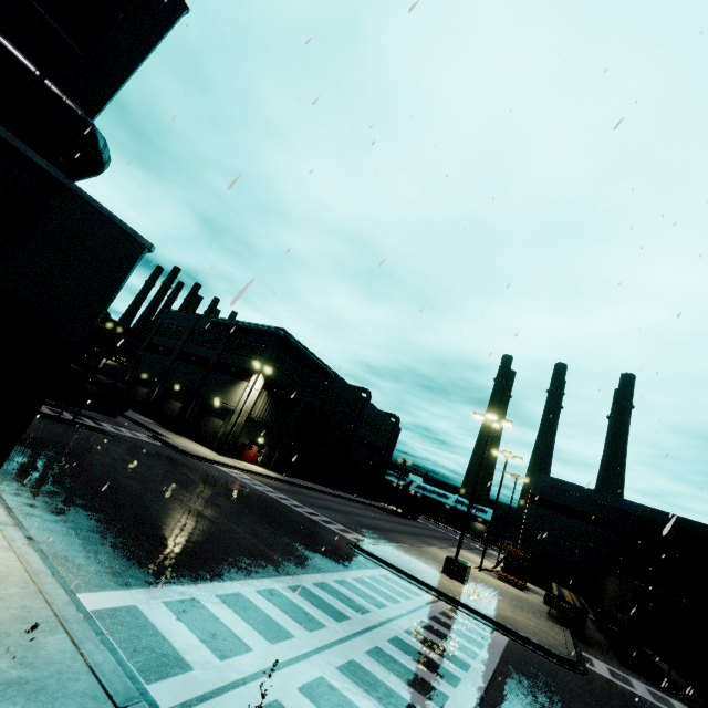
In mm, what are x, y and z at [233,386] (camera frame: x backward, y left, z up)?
(-39625, 13435, -3653)

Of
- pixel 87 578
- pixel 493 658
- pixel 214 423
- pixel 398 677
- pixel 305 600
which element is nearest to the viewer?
pixel 87 578

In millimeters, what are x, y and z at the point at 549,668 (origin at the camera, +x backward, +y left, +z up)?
(-12641, -6972, -11238)

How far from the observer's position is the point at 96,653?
4.65 meters

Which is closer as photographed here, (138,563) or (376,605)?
(138,563)

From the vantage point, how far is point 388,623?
1068 cm

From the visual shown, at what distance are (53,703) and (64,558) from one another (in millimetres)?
4188

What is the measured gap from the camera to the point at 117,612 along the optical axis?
6.12 m

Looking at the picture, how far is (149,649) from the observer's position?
18.2ft

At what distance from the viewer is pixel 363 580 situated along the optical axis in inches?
553

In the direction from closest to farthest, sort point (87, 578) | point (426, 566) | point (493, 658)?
point (87, 578)
point (493, 658)
point (426, 566)

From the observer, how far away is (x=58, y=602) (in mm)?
5297

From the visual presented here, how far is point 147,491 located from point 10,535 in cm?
793

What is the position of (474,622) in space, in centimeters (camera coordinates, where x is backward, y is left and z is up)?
(-1459, -495, -1105)

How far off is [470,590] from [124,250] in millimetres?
22847

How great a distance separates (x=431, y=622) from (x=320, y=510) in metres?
17.0

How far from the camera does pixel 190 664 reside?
5.61m

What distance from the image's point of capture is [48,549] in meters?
7.15

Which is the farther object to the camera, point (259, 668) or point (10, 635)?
point (259, 668)

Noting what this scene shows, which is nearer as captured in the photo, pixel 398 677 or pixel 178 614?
pixel 178 614

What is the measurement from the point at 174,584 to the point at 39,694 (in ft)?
13.9

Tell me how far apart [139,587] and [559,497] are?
41.8 metres

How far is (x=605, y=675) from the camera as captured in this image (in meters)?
14.8
